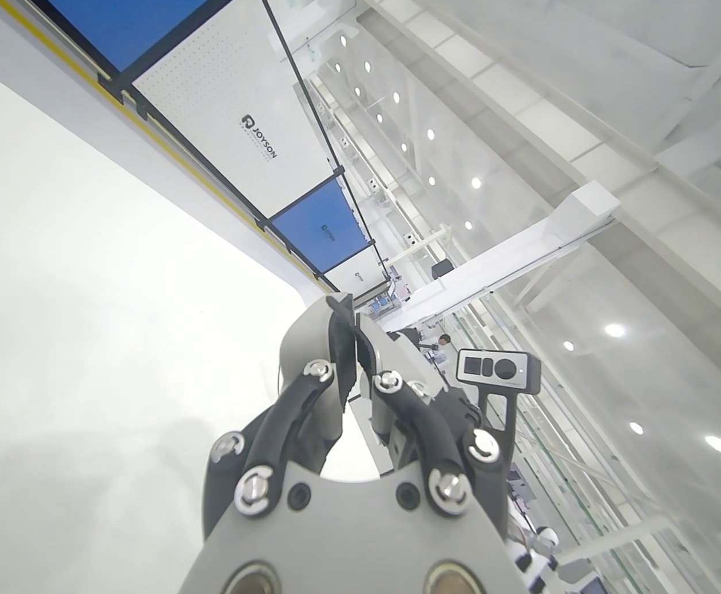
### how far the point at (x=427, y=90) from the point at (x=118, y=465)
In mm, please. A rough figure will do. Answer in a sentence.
From the point at (x=427, y=90) to the point at (x=118, y=465) it is 4951 mm.

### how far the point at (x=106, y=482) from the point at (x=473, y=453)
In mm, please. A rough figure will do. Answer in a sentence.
From the point at (x=106, y=482) to the point at (x=473, y=453) it is 250 mm.

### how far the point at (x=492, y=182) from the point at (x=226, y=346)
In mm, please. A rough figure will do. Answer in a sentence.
From the point at (x=492, y=182) to the point at (x=226, y=346) it is 4090 mm.

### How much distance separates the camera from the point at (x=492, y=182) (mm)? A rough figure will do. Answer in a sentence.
From where the picture was taken, the point at (x=492, y=182) is about 3555 mm away.

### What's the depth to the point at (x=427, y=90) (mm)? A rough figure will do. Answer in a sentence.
The point at (x=427, y=90) appears at a camera distance of 3812 mm.

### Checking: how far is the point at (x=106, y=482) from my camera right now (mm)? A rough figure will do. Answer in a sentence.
Relative to the camera, the point at (x=106, y=482) sits at a depth of 171 mm.

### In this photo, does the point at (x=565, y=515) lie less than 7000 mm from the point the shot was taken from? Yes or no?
Yes.

